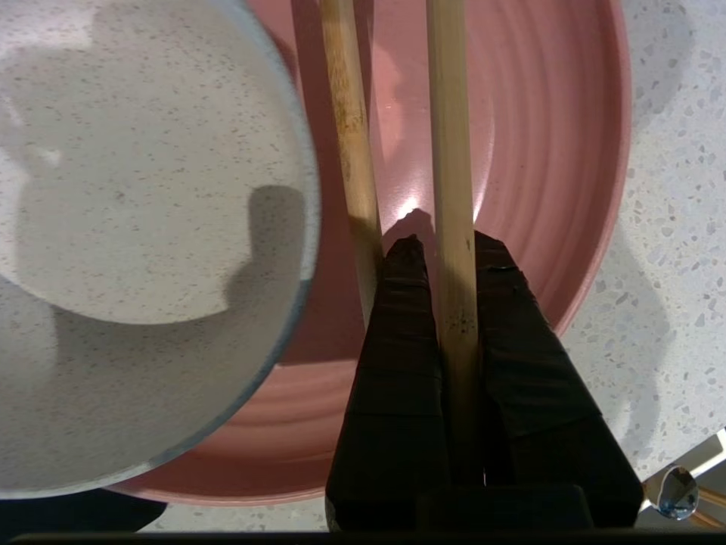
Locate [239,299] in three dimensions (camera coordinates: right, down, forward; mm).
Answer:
(-37, 8, 150)

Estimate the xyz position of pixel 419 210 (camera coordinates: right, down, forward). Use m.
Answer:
(0.018, -0.020, 0.157)

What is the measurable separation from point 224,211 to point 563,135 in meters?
0.102

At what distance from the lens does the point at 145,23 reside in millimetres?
135

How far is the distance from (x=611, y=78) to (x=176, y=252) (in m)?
0.131

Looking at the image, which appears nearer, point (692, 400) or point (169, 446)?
point (169, 446)

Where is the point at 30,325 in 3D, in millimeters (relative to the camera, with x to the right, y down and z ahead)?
(-94, 15, 144)

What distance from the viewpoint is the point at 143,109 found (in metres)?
0.141

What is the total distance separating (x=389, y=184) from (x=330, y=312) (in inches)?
1.78

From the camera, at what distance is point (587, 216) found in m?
0.136

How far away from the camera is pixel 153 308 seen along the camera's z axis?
0.497 ft

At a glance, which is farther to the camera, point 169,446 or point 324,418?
point 324,418

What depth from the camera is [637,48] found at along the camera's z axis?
0.158 m

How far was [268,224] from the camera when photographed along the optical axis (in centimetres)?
14.5

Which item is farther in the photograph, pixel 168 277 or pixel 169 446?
pixel 168 277

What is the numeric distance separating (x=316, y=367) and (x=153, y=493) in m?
0.057

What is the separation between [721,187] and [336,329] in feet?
0.489

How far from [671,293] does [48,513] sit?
0.230 m

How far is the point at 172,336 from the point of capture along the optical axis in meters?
0.150

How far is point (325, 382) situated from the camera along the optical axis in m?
0.159

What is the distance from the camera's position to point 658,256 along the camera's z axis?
0.174m
